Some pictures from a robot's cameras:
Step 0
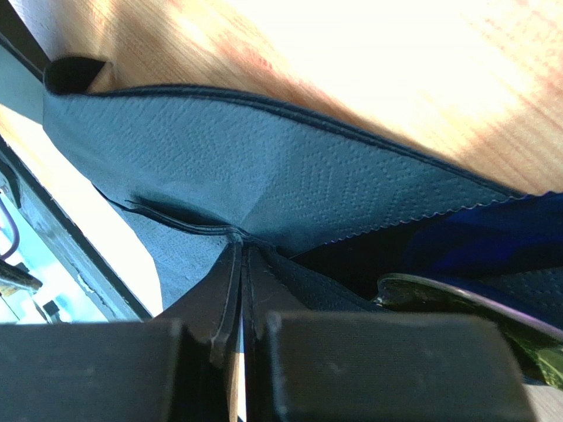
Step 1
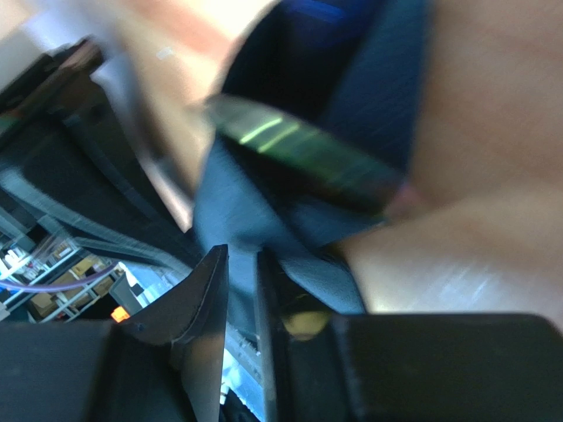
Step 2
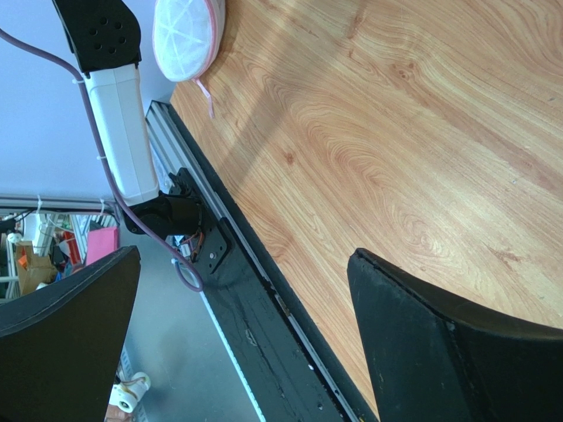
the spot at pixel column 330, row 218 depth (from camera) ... 44 centimeters.
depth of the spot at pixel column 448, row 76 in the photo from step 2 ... 36 centimeters.
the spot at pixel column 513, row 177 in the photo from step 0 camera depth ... 8 centimeters.
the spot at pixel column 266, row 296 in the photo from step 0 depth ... 9 centimeters.
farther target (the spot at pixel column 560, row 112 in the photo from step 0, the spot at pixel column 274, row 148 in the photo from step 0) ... The spot at pixel column 274, row 148 in the photo from step 0.
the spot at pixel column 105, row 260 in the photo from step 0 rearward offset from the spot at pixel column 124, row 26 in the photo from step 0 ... 21 centimeters.
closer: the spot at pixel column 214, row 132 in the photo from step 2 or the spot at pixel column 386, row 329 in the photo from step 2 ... The spot at pixel column 386, row 329 in the photo from step 2.
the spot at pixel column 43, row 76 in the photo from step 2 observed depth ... 63 centimeters.
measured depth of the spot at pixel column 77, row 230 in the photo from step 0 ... 34 centimeters.
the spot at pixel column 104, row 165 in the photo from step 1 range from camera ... 15 centimeters.
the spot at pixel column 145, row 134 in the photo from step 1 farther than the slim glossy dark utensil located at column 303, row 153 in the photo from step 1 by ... 10 centimeters.
